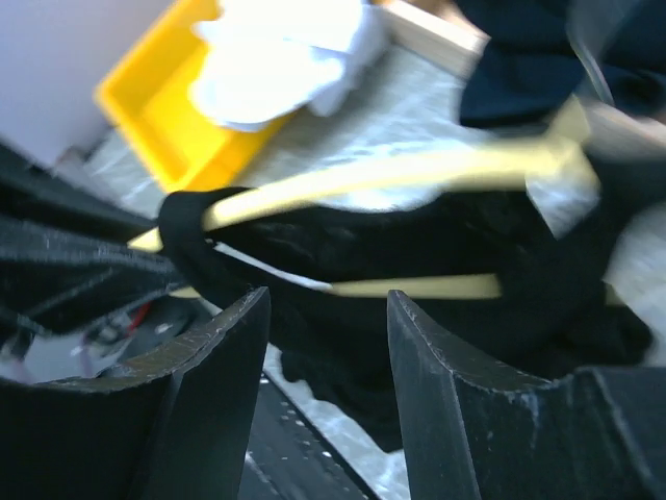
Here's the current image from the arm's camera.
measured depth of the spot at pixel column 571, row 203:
0.37m.
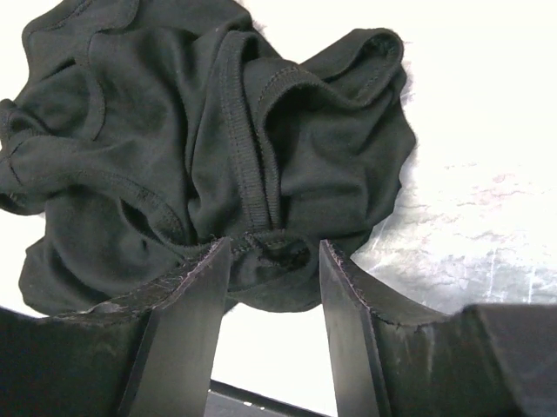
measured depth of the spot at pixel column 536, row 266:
0.21m.
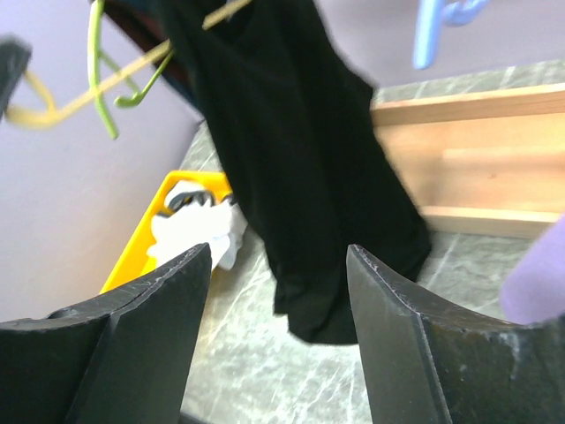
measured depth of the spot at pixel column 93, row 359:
0.06m.
